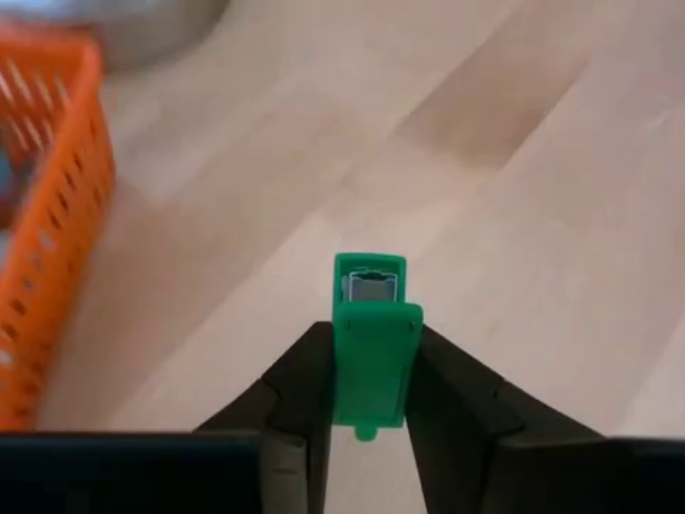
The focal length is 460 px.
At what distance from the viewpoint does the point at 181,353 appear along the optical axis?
164 millimetres

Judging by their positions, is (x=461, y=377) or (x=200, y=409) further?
(x=200, y=409)

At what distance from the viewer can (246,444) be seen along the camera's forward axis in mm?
34

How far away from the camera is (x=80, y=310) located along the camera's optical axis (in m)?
0.17

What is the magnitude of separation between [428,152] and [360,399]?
135mm

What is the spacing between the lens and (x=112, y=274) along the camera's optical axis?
17.1 centimetres

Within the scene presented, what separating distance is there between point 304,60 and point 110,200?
4.22 inches

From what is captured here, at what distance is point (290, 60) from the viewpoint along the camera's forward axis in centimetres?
21.4

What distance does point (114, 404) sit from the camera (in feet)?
0.51

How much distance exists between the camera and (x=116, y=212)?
0.18 m

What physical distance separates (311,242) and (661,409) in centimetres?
14.4

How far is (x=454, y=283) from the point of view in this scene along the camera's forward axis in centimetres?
18.3

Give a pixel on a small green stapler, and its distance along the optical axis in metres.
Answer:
(371, 343), 0.091 metres

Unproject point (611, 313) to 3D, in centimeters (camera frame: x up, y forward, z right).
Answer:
(-2.2, 18.5, 10.5)

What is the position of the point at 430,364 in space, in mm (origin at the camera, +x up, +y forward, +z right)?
(-19, 82, 15)

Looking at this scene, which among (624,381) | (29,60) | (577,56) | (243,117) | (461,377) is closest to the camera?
(461,377)

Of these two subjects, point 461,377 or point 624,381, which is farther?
point 624,381

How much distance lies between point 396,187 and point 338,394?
119 mm
